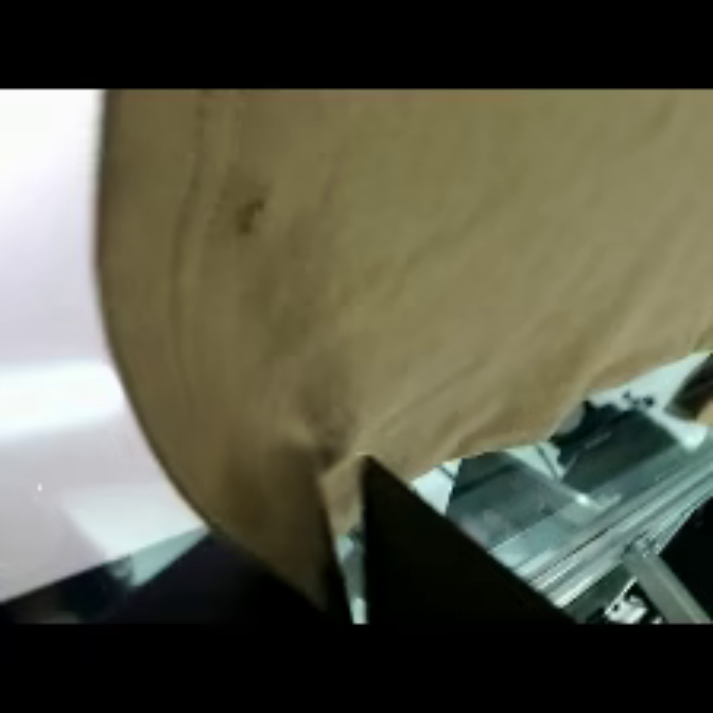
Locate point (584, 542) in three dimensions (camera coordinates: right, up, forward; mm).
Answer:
(167, -115, 507)

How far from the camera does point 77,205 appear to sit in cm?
10.5

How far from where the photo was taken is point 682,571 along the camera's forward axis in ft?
2.165

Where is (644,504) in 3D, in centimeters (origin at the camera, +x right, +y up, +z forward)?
(22.7, -9.8, 55.5)

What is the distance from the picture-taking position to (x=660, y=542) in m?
0.643

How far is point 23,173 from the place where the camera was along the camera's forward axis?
9.7cm

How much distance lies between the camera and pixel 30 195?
0.099 meters

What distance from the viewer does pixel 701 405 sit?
448 millimetres

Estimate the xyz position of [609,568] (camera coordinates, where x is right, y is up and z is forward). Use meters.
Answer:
(0.195, -0.141, 0.538)

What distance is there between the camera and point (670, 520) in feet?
1.952

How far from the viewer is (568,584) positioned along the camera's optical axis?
1.636 ft

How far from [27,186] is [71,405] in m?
0.042

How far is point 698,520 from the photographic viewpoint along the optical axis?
25.60 inches
